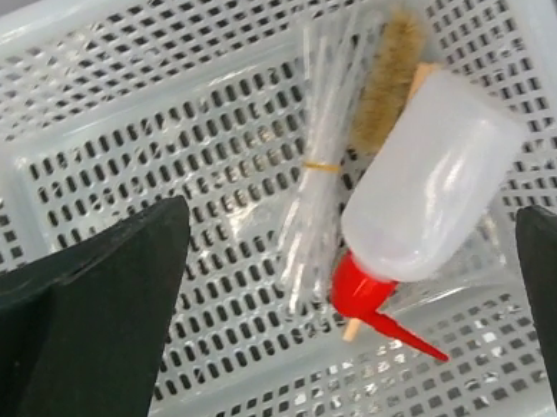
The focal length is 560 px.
### For the slowest grab of the basket @ (146, 85), should the gripper parked at the left or right edge of the picture be used? Format: JSON
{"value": "right"}

### Would cropping away the left half of the photo leave the part of the basket @ (146, 85) in it? Format: JSON
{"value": "no"}

### A person stands in front of the camera, facing it. Which of their hands, left or right, is farther from the tan bristle brush @ (384, 96)? Format: JSON
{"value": "right"}

